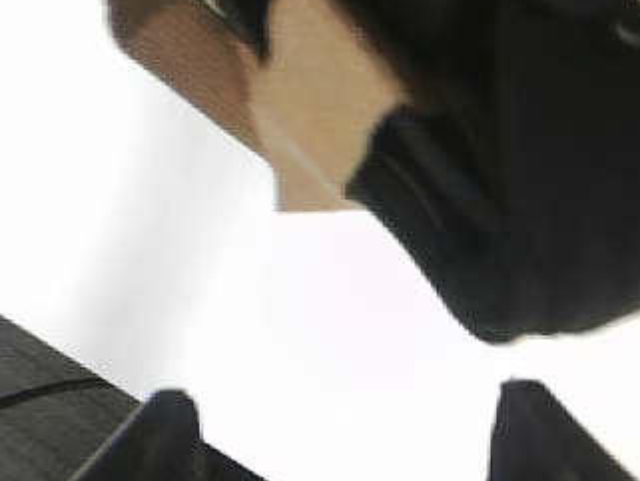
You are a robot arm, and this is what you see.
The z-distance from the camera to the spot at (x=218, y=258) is 40.2 cm.
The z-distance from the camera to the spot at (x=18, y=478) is 148.1 cm.
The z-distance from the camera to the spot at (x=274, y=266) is 38.8 cm.
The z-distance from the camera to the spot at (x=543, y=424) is 10.5 cm.
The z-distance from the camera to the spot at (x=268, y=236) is 38.9 cm.
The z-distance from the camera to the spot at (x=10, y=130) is 45.4 cm.
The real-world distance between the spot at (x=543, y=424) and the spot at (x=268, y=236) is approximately 28.8 cm.
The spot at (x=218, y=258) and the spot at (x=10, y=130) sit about 12.5 cm from each other.
